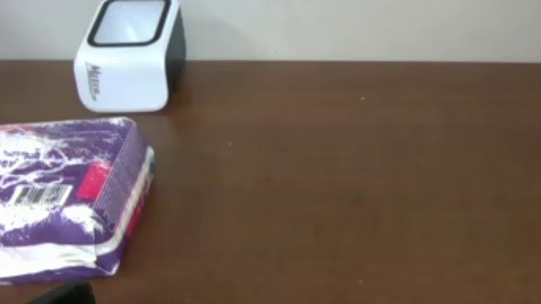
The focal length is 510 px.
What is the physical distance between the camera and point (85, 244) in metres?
0.331

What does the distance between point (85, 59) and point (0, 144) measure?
16.6 centimetres

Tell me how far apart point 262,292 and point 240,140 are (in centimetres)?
18.5

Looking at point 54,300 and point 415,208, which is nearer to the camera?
point 54,300

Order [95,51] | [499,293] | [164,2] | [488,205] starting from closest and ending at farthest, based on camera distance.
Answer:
[499,293] < [488,205] < [95,51] < [164,2]

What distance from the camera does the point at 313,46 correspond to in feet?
2.031

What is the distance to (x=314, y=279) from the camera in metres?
0.329

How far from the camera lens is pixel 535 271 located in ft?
1.022

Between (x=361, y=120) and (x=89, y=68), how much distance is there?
0.270 metres

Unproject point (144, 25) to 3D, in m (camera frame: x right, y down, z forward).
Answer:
(-0.128, -0.131, 0.546)

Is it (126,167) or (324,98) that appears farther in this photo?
(324,98)

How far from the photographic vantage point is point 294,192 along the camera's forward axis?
0.406 meters

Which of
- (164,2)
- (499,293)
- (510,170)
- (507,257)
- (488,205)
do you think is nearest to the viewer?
(499,293)

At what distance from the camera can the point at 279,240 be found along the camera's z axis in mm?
363

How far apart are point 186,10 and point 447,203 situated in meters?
0.398

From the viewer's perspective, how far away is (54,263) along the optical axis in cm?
33.9

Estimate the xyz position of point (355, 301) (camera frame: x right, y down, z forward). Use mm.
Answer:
(52, 90, 311)

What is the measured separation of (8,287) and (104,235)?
0.076 metres

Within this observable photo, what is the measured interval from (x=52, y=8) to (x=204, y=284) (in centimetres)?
46.5

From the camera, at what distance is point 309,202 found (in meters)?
0.395

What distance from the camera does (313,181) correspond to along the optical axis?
0.416m

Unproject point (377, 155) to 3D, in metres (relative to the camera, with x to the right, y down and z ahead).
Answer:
(0.094, 0.003, 0.441)

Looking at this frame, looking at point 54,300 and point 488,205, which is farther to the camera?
point 488,205
